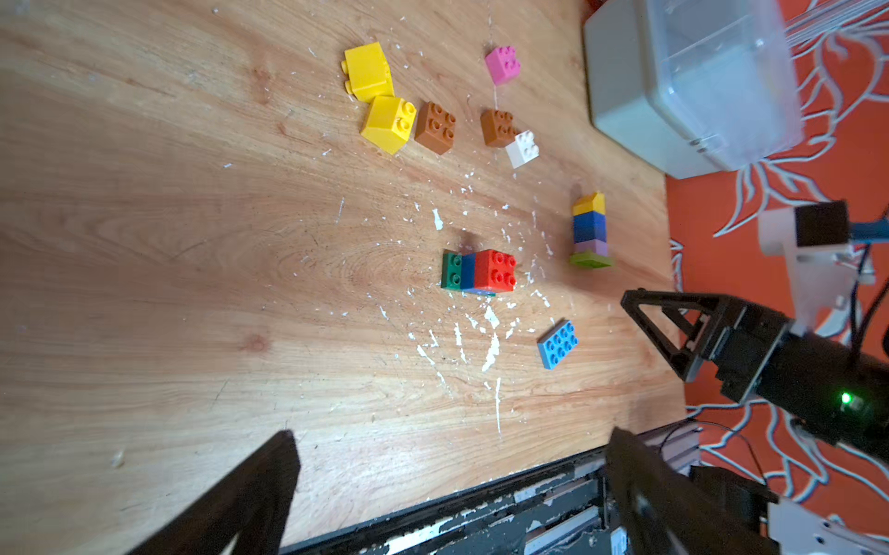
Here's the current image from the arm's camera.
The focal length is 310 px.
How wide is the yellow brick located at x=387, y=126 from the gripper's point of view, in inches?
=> It's about 1.5 in across.
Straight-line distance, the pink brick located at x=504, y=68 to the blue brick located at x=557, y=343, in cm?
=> About 31.0 cm apart.
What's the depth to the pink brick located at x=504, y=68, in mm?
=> 363 mm, roughly.
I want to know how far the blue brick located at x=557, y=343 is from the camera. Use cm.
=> It's about 37.1 cm away.
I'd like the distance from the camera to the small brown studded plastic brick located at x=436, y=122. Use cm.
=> 28.3 cm.
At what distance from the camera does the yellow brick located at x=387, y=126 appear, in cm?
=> About 24.9 cm from the camera.
